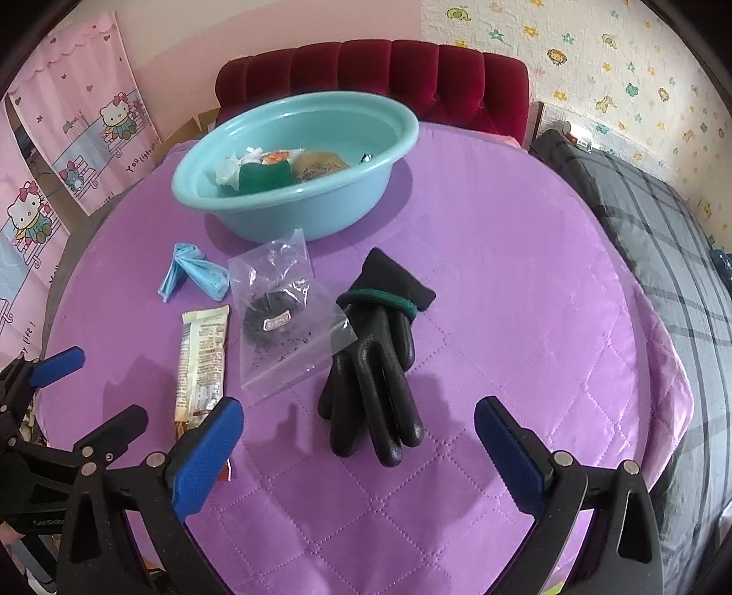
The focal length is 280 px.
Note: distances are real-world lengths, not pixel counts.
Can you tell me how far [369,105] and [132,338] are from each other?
15.74 inches

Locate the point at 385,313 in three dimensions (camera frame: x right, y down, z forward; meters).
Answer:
(0.016, -0.003, 0.189)

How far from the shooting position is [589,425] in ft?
0.529

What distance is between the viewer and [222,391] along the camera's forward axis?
0.676 ft

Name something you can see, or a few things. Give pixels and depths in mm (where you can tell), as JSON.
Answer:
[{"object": "round purple quilted table", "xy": [526, 284], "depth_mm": 229}, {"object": "green cloth", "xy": [266, 176], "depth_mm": 280}, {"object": "clear plastic zip bag", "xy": [284, 316]}]

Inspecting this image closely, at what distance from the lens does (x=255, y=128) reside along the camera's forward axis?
30.8cm

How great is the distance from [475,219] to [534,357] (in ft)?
0.523

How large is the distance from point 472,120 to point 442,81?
18.4 cm

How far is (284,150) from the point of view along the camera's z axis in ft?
1.077

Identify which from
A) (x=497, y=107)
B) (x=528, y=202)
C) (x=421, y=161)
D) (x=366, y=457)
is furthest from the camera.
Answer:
(x=497, y=107)

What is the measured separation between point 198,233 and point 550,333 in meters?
0.404

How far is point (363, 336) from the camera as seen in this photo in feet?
0.600

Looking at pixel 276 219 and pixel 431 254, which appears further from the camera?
pixel 431 254

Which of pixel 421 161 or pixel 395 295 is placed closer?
pixel 395 295

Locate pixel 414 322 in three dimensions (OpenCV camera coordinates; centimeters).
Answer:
(4.3, 0.4, 22.4)

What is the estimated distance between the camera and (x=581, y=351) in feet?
0.628

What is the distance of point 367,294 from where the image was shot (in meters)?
0.191

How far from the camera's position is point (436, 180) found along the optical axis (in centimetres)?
31.5
